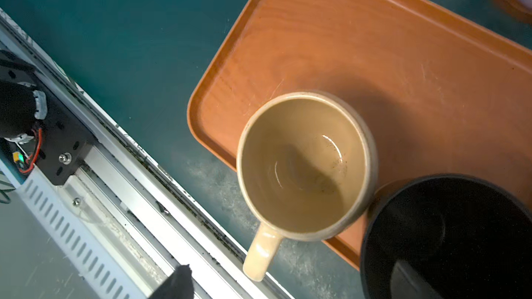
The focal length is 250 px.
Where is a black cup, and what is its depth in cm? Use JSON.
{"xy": [450, 223], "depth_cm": 19.3}
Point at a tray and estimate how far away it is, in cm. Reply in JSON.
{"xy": [465, 104], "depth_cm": 22.1}
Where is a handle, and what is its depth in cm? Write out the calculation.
Position in the image: (266, 242)
Opposite edges: (250, 277), (273, 228)
Span in pixels = sqrt((273 - 250)**2 + (277 - 228)**2) = 54 px
Physical span ~ 3.8 cm
Depth = focal length * physical span / span in pixels = 250 * 3.8 / 54 = 17.6 cm
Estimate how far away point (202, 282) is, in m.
0.252
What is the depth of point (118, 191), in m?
0.284
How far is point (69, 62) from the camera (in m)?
0.320
